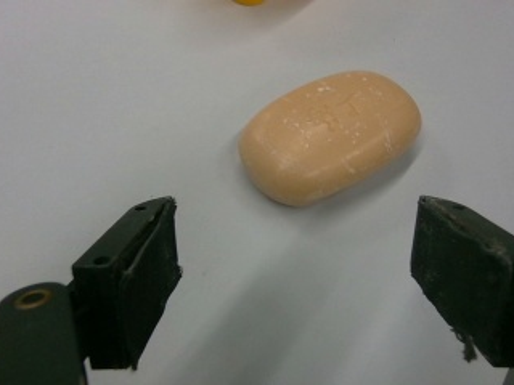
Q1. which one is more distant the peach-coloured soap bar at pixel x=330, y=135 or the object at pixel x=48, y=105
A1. the object at pixel x=48, y=105

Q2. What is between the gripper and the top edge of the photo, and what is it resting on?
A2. A peach-coloured bar of soap is resting on a plain white surface.

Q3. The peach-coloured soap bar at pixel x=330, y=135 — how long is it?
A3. 87 millimetres

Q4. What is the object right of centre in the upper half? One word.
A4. Soap

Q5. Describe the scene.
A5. A smooth, rounded, peach-coloured bar with small pale flecks lies on a plain white surface. Two dark gripper fingers reach in from the lower left and right edges. Part of a small yellow-orange object shows at the top edge.

